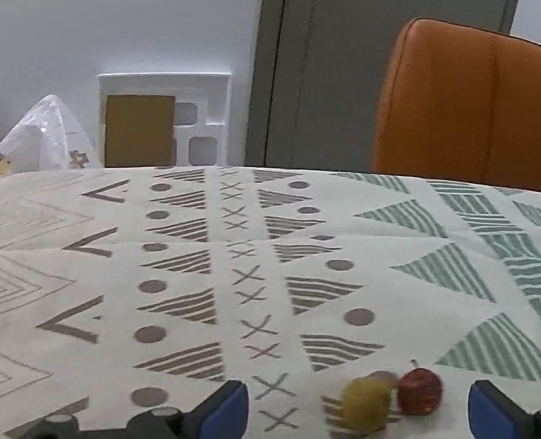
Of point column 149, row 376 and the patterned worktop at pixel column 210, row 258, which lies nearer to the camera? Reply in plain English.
Point column 149, row 376, it seems.
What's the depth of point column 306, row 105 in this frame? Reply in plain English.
166.2 cm.
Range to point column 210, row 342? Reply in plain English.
It's roughly 26.2 cm from the lens.
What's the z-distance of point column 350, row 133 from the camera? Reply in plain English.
I'd estimate 171.2 cm.
